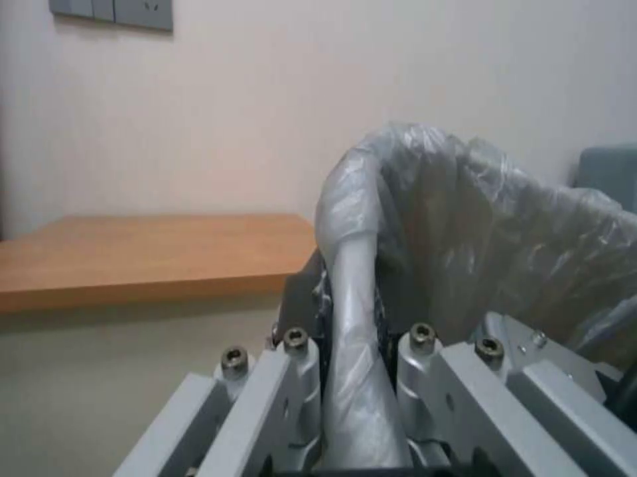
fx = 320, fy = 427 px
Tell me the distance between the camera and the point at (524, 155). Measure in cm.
about 86.5 centimetres
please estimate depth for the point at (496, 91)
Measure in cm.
about 79.8 centimetres
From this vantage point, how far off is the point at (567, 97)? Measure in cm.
about 87.9 centimetres
